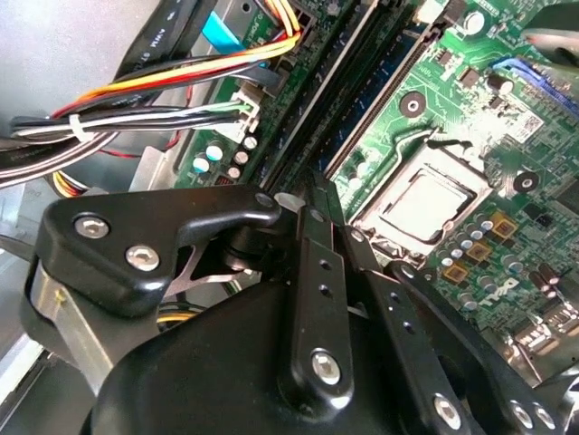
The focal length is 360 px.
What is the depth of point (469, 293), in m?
0.222
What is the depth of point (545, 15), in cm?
11.5
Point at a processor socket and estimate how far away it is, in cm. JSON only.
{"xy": [411, 213], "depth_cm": 18.8}
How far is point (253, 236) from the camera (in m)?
0.112
